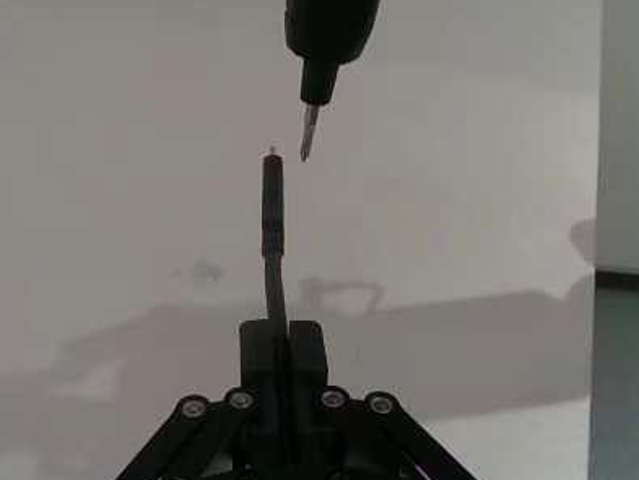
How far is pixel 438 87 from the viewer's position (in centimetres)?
53.6

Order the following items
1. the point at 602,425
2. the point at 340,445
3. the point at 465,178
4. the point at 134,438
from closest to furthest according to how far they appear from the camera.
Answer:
the point at 340,445 → the point at 134,438 → the point at 465,178 → the point at 602,425

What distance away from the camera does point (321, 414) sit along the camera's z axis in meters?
0.151

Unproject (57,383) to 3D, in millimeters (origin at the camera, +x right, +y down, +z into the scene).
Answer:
(-145, 79, 340)

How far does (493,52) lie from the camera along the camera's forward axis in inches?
22.58

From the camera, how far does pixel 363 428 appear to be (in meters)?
0.149

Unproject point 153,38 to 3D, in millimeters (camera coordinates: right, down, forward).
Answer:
(-148, -179, 562)

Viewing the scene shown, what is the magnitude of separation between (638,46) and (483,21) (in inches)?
19.35

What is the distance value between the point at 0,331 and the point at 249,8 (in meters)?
0.382

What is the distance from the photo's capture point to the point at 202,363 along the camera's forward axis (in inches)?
14.02

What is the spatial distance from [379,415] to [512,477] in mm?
207

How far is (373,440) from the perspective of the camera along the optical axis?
147 mm

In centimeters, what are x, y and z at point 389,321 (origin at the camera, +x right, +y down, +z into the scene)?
(4.0, 4.8, 38.1)

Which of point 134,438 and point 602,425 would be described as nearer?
point 134,438

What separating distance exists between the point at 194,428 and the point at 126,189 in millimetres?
323

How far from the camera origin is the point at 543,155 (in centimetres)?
48.8

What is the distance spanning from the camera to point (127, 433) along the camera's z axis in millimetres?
325

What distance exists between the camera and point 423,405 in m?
0.348

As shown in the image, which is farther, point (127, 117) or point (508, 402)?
point (127, 117)

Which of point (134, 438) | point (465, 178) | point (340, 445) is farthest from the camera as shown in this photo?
point (465, 178)

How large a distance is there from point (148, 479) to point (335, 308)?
254mm

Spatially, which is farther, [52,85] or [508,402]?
[52,85]

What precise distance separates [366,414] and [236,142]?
1.159 ft
